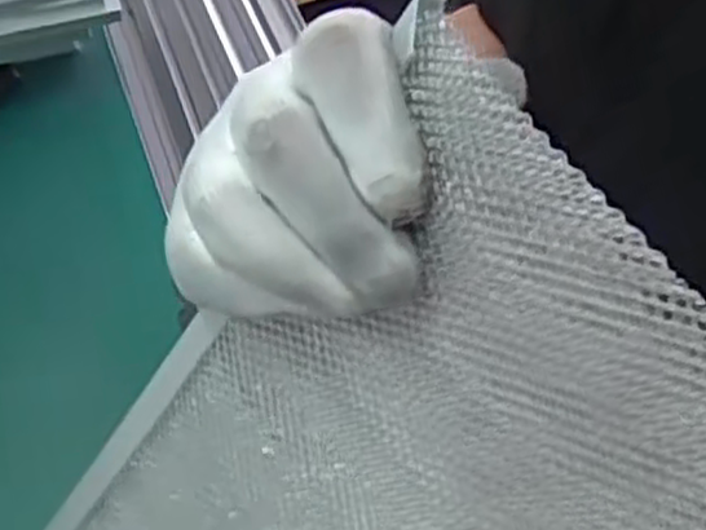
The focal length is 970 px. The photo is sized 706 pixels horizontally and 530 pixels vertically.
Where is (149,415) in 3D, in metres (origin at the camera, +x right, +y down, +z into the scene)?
(-0.070, 0.051, 0.325)

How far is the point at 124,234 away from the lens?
0.58 m

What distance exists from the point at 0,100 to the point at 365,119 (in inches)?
16.60

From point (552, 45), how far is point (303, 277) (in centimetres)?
12.8

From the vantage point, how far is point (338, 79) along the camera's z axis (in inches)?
9.26

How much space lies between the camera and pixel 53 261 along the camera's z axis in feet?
1.86

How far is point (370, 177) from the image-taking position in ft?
0.77

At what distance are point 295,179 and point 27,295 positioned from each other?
0.36m

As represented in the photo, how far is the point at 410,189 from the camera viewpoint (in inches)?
9.28

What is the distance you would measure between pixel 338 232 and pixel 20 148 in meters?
0.41

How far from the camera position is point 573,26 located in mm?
314

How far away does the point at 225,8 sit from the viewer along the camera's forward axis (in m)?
0.95

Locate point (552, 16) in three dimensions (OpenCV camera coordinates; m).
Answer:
(0.065, -0.081, 0.322)

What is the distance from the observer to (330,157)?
0.24 metres

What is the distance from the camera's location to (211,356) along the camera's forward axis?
11.94 inches

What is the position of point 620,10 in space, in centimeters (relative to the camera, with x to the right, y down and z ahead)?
(8.0, -7.6, 29.8)
